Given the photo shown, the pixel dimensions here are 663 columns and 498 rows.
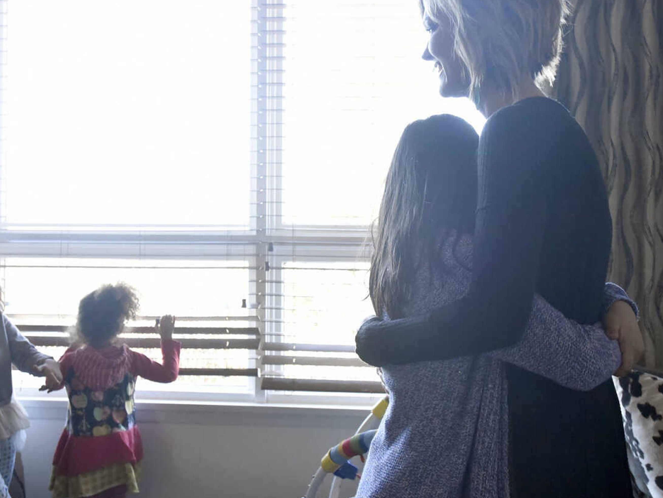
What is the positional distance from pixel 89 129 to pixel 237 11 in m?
0.68

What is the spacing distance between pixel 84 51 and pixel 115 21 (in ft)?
0.51

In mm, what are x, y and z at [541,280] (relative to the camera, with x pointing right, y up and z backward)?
(286, -43, -939)

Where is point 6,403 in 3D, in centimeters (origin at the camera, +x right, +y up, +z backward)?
(-104, -49, -220)

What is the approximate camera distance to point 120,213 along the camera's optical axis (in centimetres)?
247

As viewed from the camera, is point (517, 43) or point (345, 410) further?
point (345, 410)

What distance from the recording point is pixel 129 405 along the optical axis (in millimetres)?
2231

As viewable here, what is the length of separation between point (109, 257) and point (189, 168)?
437mm

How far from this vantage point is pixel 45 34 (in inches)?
96.4

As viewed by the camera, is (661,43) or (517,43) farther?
(661,43)

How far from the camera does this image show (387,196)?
1030 millimetres

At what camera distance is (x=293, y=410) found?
237cm

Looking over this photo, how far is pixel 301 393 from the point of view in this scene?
8.11 ft

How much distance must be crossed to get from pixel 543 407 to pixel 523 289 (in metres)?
0.18

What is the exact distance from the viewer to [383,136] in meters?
2.33

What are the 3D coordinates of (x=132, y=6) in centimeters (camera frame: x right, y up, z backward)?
(-71, 87, -241)

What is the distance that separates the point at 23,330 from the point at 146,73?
1012 mm

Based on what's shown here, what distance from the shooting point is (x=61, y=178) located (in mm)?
2474

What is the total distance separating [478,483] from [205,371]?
1602 millimetres

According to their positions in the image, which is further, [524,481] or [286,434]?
[286,434]

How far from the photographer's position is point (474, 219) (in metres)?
0.95
